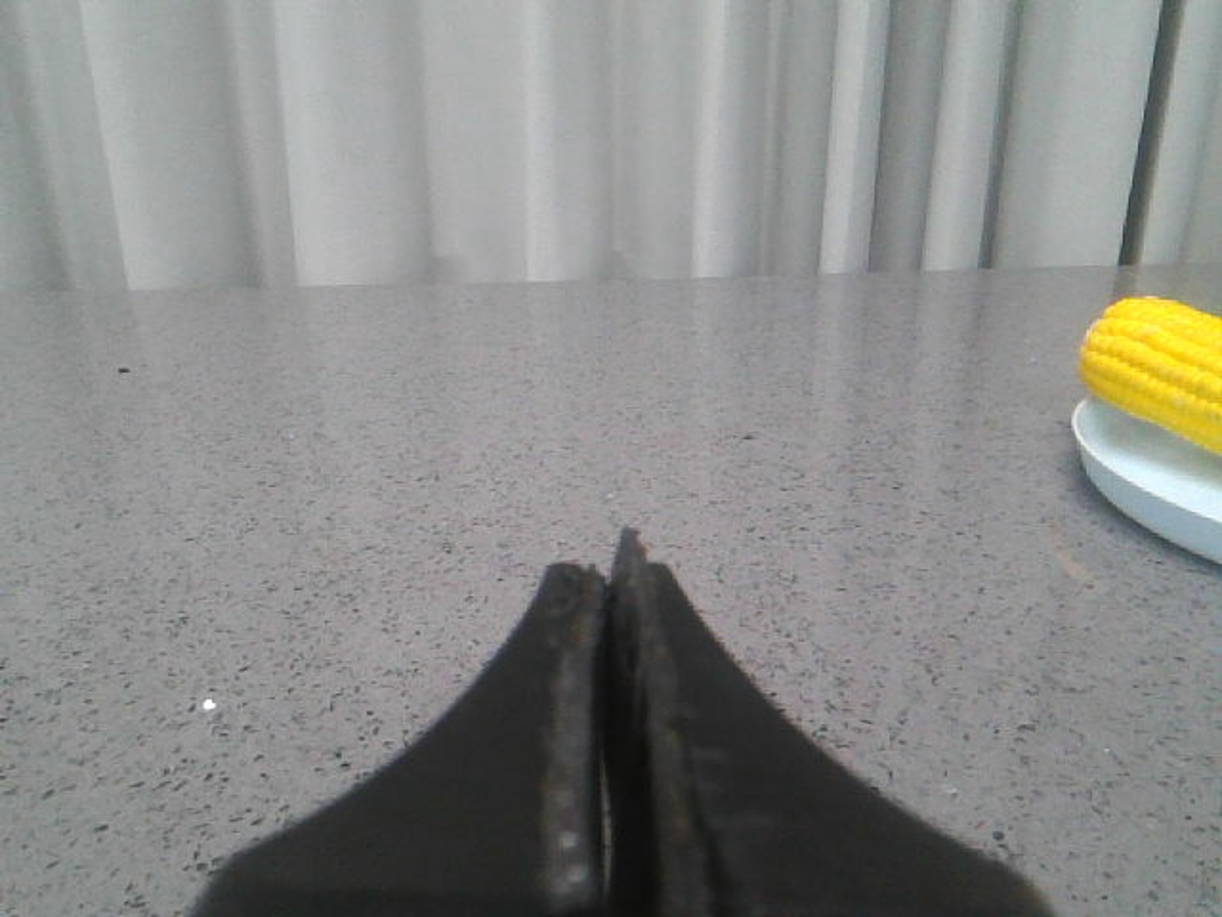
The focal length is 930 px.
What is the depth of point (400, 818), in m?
0.061
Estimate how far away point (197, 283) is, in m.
0.747
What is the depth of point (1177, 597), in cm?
29.9
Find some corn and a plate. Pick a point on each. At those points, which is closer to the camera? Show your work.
Corn: pixel (1152, 354), depth ≈ 37.3 cm
Plate: pixel (1159, 501), depth ≈ 31.9 cm
Comparison: 31.9 < 37.3
Closer to the camera: plate
